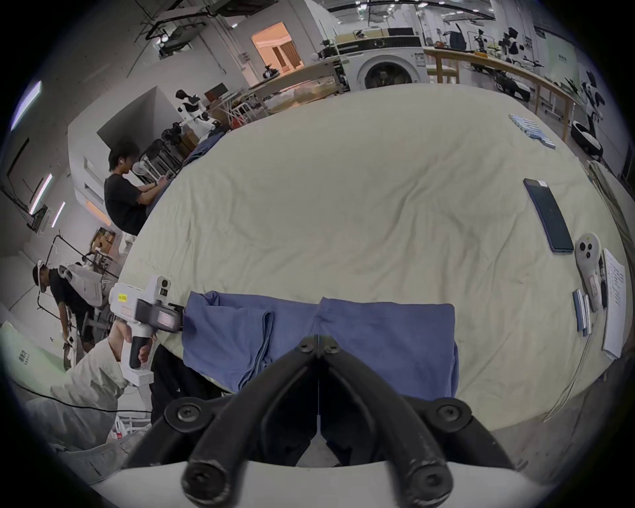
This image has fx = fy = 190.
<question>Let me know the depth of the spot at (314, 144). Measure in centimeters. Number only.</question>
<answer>48.0</answer>
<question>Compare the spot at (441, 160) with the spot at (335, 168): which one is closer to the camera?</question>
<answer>spot at (441, 160)</answer>
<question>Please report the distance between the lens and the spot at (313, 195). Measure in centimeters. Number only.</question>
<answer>36.8</answer>
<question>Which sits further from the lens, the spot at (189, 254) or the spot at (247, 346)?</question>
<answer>spot at (189, 254)</answer>
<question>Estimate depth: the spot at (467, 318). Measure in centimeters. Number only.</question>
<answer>17.6</answer>
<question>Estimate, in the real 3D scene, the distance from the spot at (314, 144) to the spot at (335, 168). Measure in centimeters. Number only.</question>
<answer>15.8</answer>
